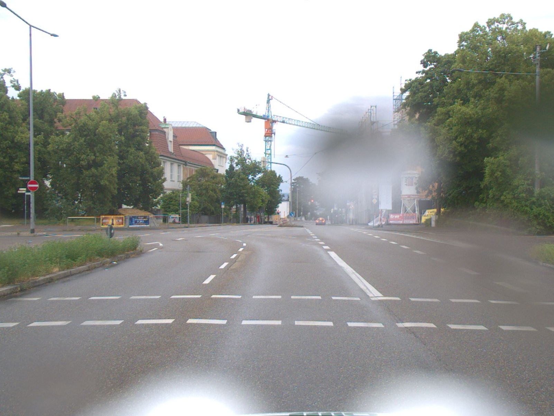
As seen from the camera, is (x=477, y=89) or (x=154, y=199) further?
(x=154, y=199)

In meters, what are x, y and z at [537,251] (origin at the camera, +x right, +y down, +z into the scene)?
(8.44, 1.33, 17.72)

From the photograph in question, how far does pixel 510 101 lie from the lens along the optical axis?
3614cm

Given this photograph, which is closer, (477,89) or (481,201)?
(477,89)

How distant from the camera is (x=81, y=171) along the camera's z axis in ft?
172

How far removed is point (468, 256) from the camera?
1900cm

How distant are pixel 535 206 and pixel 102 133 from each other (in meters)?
36.1

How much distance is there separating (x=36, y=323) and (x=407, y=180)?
65.9 metres

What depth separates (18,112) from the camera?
170ft

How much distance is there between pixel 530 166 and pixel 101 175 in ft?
117

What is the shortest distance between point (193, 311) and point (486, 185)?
32.7 meters

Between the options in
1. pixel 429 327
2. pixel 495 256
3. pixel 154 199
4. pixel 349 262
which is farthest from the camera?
pixel 154 199

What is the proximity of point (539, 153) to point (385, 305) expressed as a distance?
28833 mm

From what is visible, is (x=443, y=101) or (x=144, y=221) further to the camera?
(x=144, y=221)

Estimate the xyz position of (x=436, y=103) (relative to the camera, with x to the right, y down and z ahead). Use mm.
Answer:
(12110, -7576, 41957)

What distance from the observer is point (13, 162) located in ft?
165

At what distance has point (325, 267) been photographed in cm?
1488

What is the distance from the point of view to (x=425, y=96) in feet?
143

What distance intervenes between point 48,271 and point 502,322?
9.61 meters

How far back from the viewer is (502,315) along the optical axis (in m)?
8.18

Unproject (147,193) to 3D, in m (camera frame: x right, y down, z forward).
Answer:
(-14.15, -1.50, 61.94)

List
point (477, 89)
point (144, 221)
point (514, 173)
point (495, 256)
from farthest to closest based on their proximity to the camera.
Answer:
1. point (144, 221)
2. point (477, 89)
3. point (514, 173)
4. point (495, 256)

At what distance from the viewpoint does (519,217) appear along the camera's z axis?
33.2 meters
